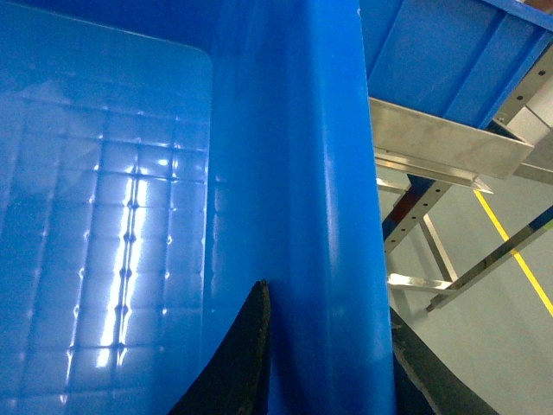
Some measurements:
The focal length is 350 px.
How far from the camera would you say the spot at pixel 137,264 is? Tell me briefly. Somewhere near 20.2 cm.
Compute the depth of the spot at pixel 33,147 in camera coordinates. Answer in a sentence. The camera is 20.3 cm from the spot at pixel 33,147.
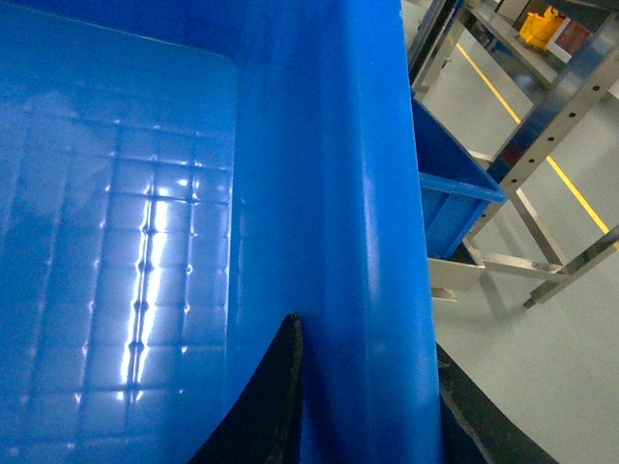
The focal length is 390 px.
How far from the camera would you say the spot at pixel 82,315 is? Tell me briefly. Somewhere near 19.1 cm.
Compute the depth of the spot at pixel 13,439 in camera coordinates. Answer in a sentence. The camera is 16.8 cm from the spot at pixel 13,439.
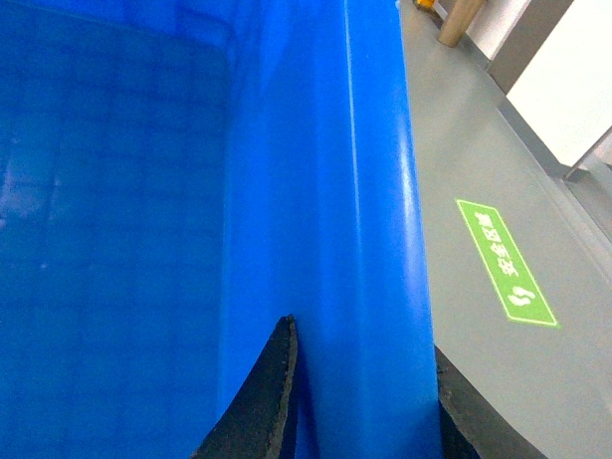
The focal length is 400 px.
How far from the camera would you say the spot at pixel 163,178 is? Tell me briefly. Somewhere near 22.6 cm.
Compute the depth of the spot at pixel 107,90 in camera coordinates. Answer in a sentence. The camera is 23.0 cm from the spot at pixel 107,90.
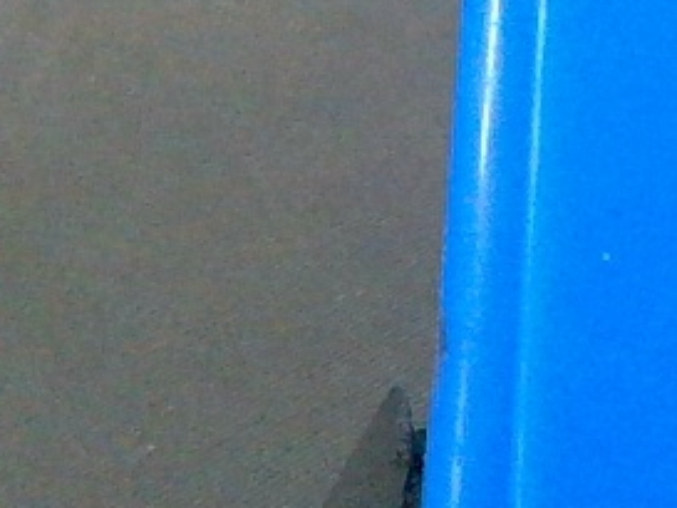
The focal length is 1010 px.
How far from the camera would you say the spot at pixel 358,330 is? Tell me briefly. Somewhere near 35.3 cm.
Compute the depth of the spot at pixel 393,78 in camera coordinates. Answer in a sentence. The camera is 41.0 cm from the spot at pixel 393,78.
